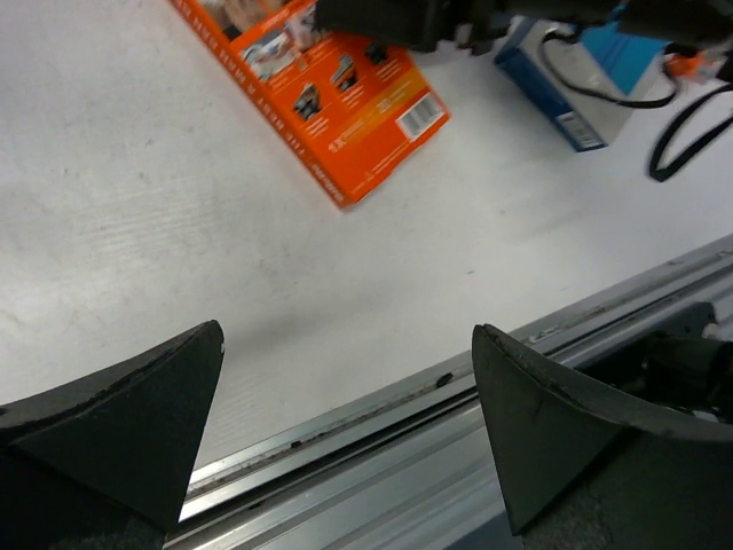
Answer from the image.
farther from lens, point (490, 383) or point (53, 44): point (53, 44)
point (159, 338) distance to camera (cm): 26
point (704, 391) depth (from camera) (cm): 35
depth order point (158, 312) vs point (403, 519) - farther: point (403, 519)
